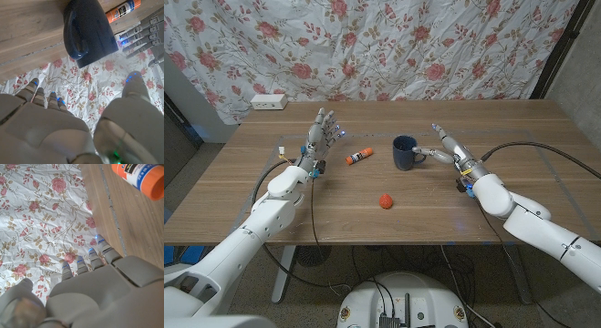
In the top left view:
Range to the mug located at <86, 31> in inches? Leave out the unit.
6.7
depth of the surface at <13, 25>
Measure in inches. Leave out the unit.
6.2
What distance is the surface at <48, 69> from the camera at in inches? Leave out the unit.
23.4
